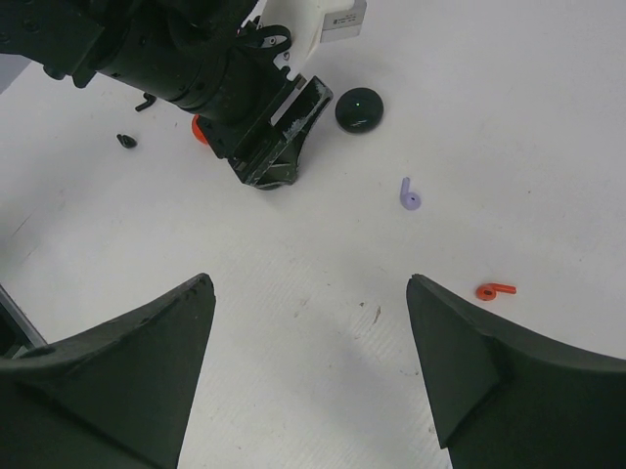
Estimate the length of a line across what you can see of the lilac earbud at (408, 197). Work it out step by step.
Physical size ~ 2.7 cm
Endpoints: (402, 184), (414, 209)
Apparent size = sqrt((414 - 402)**2 + (209 - 184)**2) = 28 px
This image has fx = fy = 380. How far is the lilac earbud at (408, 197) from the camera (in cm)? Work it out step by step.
Distance = focal length * physical size / apparent size = 380 * 2.7 / 28 = 36.6 cm
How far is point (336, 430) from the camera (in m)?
0.313
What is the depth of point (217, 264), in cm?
38.3
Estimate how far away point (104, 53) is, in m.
0.197
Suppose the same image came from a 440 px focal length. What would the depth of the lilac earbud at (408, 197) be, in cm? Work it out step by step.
Distance = focal length * physical size / apparent size = 440 * 2.7 / 28 = 42.4 cm
